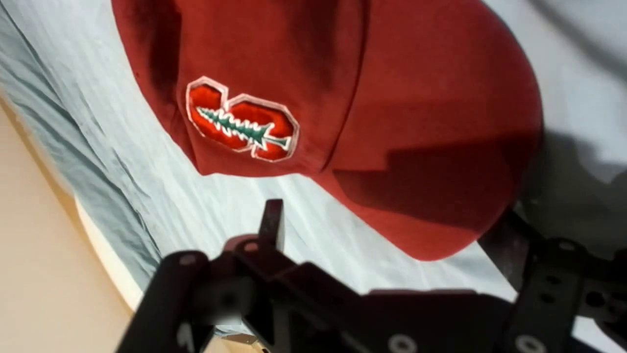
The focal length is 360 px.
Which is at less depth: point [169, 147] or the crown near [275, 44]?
crown near [275, 44]
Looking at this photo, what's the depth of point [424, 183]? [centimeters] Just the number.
15.3
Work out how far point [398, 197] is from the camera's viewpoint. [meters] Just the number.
0.163
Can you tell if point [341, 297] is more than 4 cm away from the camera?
yes
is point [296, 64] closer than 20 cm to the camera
yes
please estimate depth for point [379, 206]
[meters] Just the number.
0.170
